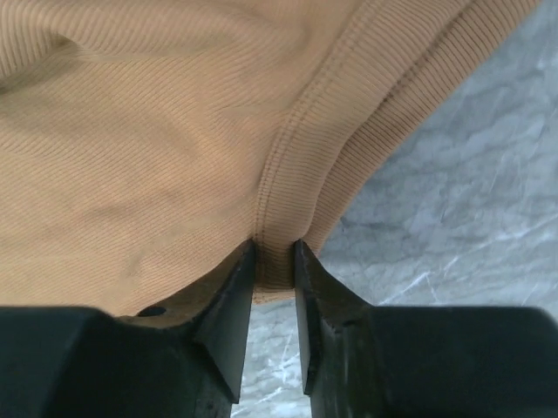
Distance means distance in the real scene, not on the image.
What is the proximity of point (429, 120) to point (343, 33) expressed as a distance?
46 millimetres

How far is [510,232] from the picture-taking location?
152mm

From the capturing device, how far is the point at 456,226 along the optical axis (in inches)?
5.89

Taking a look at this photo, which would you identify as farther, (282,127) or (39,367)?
(282,127)

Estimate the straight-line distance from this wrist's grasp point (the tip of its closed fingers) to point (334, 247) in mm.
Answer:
27

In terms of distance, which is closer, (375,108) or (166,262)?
(375,108)

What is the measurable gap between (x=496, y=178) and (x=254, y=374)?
6.15 inches

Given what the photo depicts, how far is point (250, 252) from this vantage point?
0.445 feet

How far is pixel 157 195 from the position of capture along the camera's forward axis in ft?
0.462

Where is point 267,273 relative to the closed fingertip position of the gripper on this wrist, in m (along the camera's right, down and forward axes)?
(-0.003, 0.012, 0.006)

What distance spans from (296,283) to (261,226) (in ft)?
0.093

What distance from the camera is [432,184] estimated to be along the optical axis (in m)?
0.140

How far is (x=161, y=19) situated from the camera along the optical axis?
10.7 centimetres

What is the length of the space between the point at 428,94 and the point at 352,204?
0.050 m

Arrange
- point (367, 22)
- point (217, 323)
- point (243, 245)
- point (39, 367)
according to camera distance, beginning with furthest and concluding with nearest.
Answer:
point (243, 245)
point (367, 22)
point (217, 323)
point (39, 367)

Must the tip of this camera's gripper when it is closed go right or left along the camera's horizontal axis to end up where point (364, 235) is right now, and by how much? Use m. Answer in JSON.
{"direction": "right", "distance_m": 0.040}

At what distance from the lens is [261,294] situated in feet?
0.524

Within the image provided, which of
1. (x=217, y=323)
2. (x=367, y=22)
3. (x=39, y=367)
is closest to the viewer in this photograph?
(x=39, y=367)

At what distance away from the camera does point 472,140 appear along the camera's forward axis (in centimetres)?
13.3

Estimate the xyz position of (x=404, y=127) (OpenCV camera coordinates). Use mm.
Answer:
(44, -30, 128)

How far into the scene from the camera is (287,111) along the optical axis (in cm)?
12.5

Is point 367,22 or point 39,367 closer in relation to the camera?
point 39,367

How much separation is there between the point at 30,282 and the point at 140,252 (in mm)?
60

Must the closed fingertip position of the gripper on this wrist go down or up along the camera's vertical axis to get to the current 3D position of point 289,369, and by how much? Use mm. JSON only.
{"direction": "down", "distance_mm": 71}

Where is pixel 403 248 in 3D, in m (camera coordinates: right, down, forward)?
(0.053, 0.019, 0.154)

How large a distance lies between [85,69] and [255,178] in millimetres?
72

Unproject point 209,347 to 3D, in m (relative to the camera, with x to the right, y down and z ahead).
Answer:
(-0.017, 0.031, 0.074)
